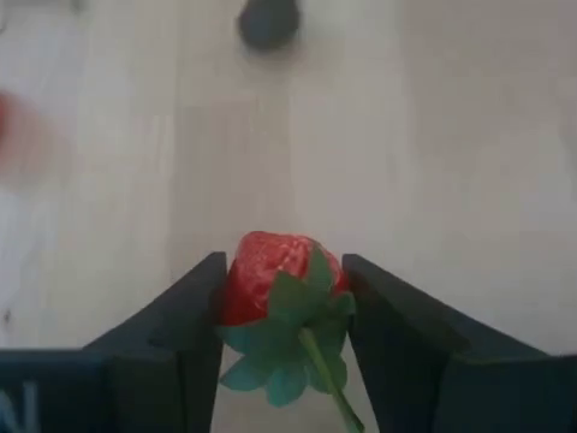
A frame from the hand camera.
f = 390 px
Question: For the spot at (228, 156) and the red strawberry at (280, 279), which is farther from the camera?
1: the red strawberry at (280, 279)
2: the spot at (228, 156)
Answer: 2

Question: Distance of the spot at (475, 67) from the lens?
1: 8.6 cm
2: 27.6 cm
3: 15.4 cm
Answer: 3

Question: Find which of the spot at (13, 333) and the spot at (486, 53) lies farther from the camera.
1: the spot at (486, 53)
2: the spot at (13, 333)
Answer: 1

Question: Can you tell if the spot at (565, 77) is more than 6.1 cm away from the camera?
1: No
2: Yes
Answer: 2

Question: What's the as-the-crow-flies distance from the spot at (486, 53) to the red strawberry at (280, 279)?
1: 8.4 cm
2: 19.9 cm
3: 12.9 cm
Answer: 3

